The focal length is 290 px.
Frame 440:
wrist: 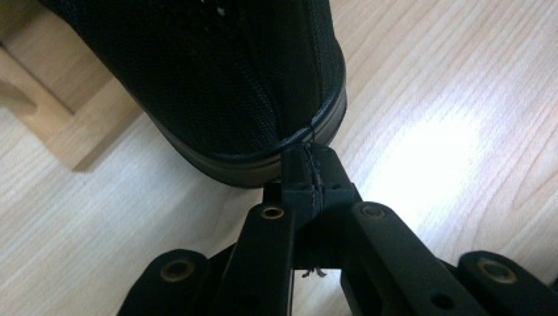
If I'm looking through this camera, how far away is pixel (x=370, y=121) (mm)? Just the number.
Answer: 162
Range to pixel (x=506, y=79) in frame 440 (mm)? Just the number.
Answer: 167
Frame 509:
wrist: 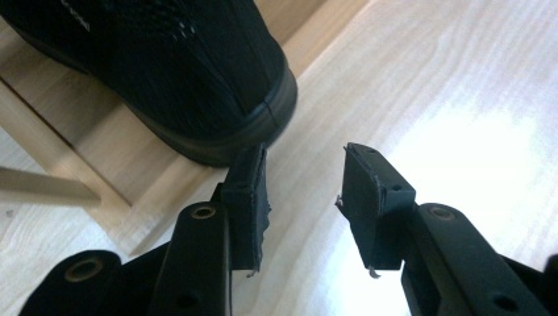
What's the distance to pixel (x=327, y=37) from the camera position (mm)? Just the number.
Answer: 202
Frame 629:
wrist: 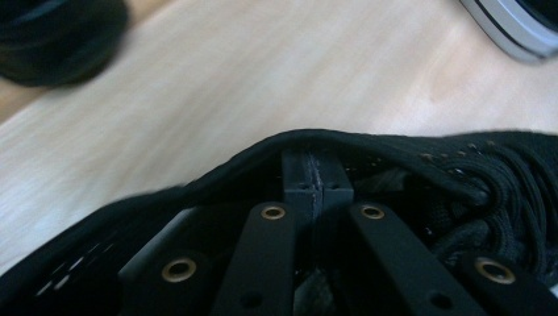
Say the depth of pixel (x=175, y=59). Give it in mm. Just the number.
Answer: 191
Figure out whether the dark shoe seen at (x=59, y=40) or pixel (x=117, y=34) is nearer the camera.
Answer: dark shoe seen at (x=59, y=40)
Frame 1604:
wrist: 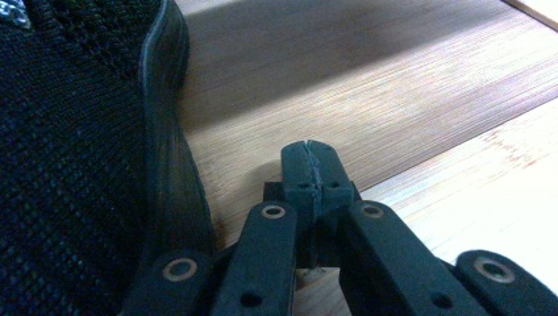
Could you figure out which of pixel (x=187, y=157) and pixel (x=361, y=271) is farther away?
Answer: pixel (x=187, y=157)
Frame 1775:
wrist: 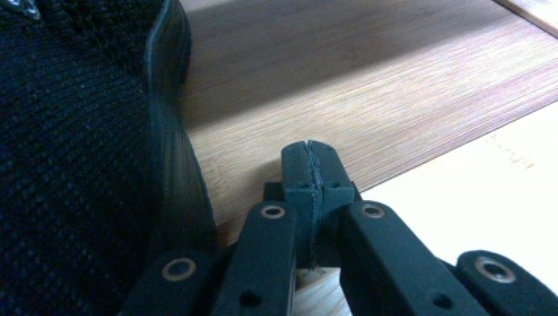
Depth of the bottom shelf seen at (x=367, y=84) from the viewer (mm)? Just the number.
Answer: 143
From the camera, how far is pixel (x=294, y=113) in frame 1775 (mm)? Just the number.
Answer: 135
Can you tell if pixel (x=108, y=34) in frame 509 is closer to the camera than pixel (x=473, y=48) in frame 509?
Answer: yep
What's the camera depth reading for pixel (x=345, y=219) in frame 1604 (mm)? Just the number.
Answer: 70
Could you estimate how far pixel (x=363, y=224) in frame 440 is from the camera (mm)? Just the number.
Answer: 70
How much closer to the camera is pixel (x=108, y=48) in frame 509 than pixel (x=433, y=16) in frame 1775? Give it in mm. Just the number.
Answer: 52
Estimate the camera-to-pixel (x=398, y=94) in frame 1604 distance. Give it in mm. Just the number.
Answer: 138
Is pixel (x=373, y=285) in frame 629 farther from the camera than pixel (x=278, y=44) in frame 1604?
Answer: nope
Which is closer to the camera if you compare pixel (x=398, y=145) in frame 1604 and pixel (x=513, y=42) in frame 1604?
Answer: pixel (x=398, y=145) in frame 1604
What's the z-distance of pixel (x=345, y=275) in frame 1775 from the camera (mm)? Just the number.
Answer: 75
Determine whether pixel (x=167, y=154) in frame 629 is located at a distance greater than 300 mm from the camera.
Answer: nope
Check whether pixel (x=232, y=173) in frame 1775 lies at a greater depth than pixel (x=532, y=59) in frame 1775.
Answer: nope
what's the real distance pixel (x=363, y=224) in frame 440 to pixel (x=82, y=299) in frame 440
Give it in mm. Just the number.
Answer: 154
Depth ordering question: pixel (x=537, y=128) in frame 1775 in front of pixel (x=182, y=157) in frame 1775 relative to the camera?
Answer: nope
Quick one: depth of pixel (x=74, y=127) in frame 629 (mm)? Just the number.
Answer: 169
